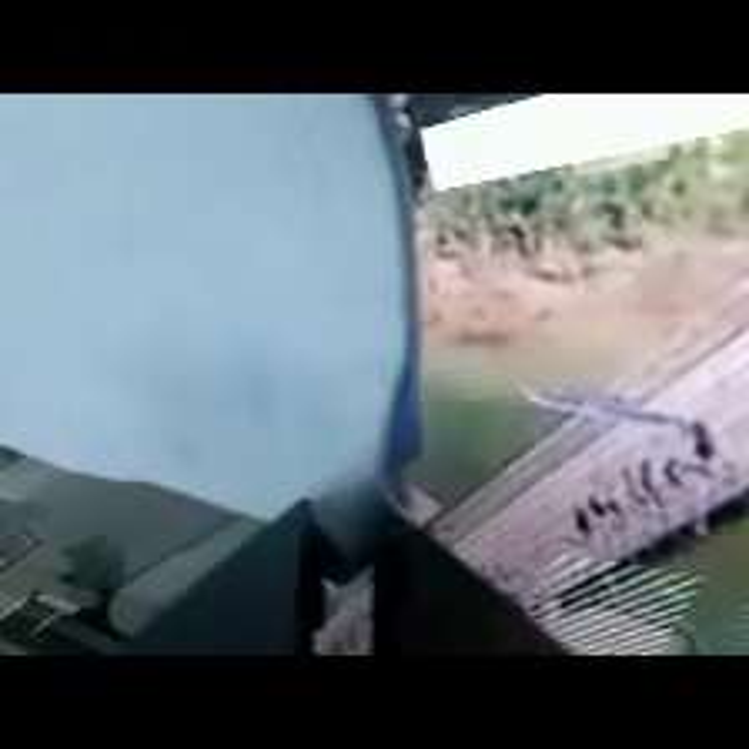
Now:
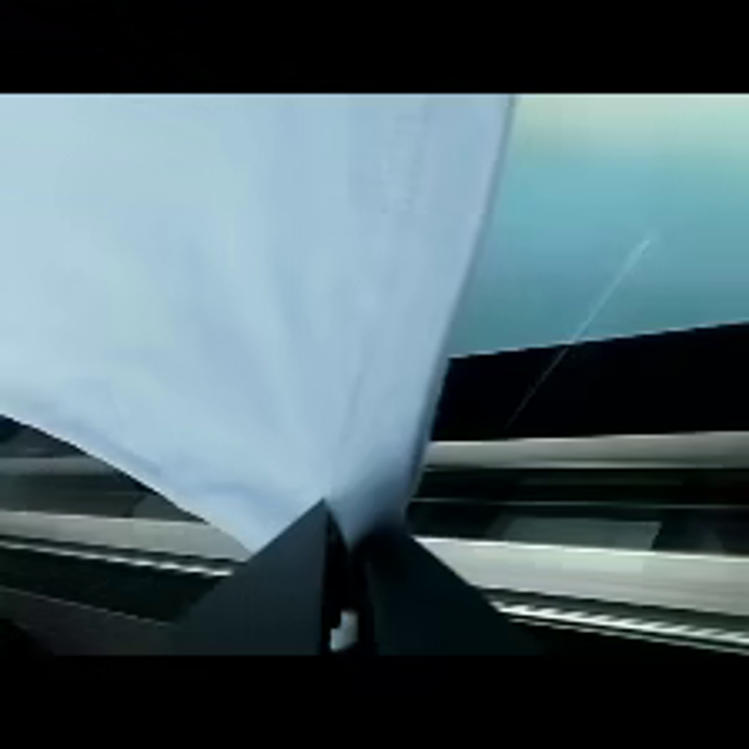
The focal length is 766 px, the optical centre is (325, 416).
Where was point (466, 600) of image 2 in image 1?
on the gripper
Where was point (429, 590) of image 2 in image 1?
on the gripper
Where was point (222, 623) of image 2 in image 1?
on the gripper
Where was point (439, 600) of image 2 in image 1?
on the gripper
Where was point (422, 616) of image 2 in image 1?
on the gripper
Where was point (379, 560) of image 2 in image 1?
on the gripper
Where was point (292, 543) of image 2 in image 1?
on the gripper
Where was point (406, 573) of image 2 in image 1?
on the gripper
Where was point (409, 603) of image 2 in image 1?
on the gripper
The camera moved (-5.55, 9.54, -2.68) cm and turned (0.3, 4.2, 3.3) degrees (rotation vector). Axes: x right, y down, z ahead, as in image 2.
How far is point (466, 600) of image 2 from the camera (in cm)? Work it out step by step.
Match in image 1: it moves with the camera, so can't triangulate
Depth by eye: about 11.6 cm
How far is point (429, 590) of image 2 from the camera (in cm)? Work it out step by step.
Match in image 1: it moves with the camera, so can't triangulate
Depth by eye: about 11.6 cm
